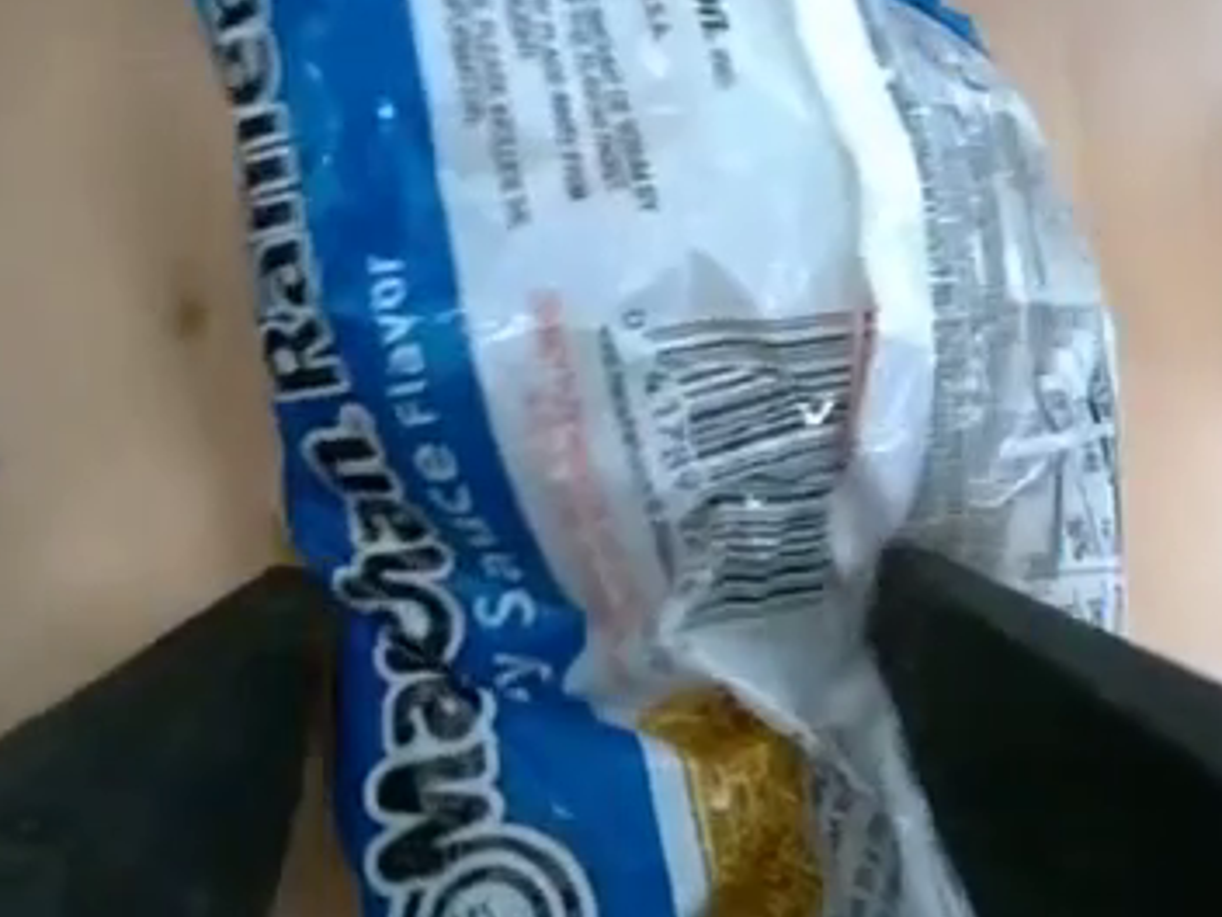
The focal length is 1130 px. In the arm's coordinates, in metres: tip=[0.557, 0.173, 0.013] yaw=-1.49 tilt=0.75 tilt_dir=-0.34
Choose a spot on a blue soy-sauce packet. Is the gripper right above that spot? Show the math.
Blue soy-sauce packet: at (768, 404)
Spot straight below the gripper: (601, 632)
Error right in the picture: about 0.002 m
Error up in the picture: about 0.015 m
Picture right, in the arm's axes = (cos(yaw), sin(yaw)) = (cos(-1.49), sin(-1.49)) = (0.081, -0.997)
Picture up, in the arm's axes = (-sin(yaw), cos(yaw)) = (0.997, 0.081)
Move = error right * picture right + error up * picture up = 0.002 * (0.081, -0.997) + 0.015 * (0.997, 0.081) = (0.015, -0.001) m
New position = tip + move = (0.557, 0.173) + (0.015, -0.001) = (0.572, 0.172) m
Distance to move = sqrt(0.015^2 + (-0.001)^2) = 0.015 m
Lined up (within 0.02 m)? 0.015 < 0.02, so yes
